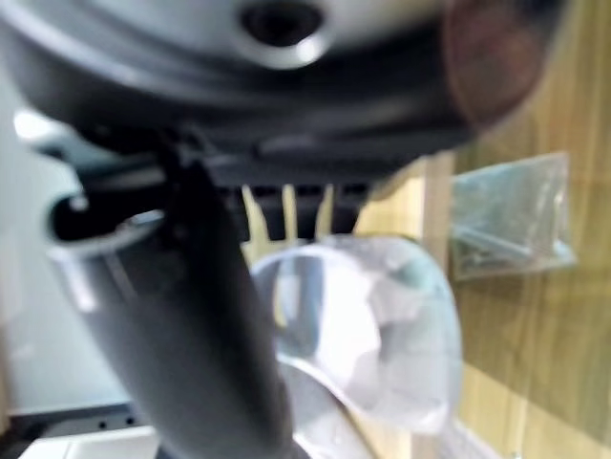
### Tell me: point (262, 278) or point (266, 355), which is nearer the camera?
point (266, 355)

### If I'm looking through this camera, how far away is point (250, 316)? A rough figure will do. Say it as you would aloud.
seven centimetres

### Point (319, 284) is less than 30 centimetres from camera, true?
yes

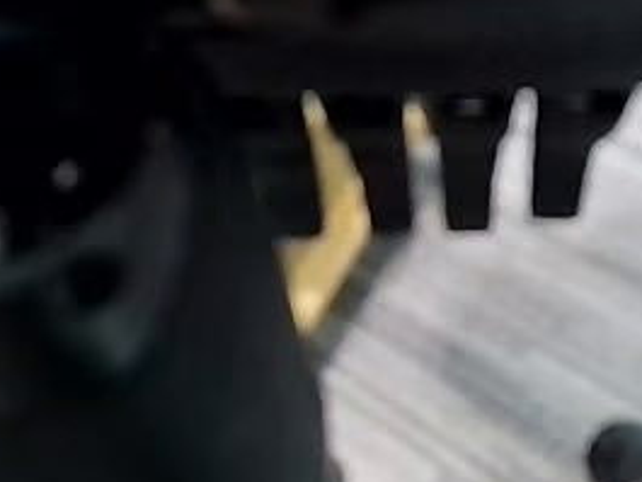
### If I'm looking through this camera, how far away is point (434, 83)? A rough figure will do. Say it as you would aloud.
seven centimetres

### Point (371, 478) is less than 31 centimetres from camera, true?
no

